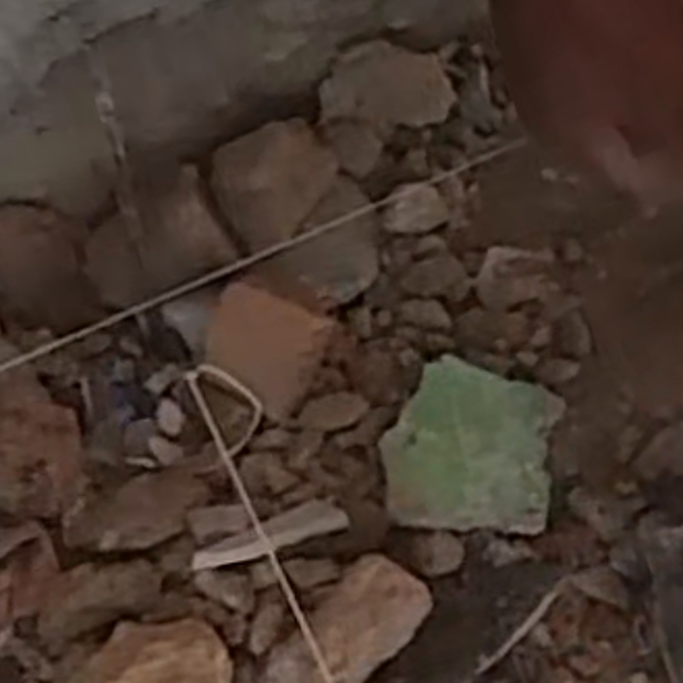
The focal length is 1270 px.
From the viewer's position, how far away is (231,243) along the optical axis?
0.65 meters

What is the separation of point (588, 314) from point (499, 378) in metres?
0.07

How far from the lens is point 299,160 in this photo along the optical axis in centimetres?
64.7

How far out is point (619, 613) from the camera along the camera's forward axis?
592mm

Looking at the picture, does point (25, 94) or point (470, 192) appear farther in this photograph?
point (470, 192)

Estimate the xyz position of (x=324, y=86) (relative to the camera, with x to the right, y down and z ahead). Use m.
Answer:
(-0.009, -0.137, 0.676)

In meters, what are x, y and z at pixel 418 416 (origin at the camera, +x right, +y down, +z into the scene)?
(0.036, 0.035, 0.607)

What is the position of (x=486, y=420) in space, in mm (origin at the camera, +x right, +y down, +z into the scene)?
(69, 37, 609)

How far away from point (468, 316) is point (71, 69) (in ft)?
0.78

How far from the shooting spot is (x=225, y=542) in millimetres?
573

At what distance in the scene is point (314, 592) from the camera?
587mm

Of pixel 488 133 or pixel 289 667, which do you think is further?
pixel 488 133

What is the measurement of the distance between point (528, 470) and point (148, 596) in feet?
0.60

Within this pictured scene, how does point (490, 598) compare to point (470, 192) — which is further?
point (470, 192)

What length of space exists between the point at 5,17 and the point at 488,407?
28.5cm

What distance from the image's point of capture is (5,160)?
2.007 ft

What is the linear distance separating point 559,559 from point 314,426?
132 millimetres

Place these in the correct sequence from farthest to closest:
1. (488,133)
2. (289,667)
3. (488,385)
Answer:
1. (488,133)
2. (488,385)
3. (289,667)

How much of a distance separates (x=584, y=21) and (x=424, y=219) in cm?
25.5

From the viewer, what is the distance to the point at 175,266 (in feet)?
2.14

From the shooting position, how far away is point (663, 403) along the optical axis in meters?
0.63

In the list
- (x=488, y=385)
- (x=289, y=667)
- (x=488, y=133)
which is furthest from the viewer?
(x=488, y=133)

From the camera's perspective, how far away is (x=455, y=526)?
0.59 metres
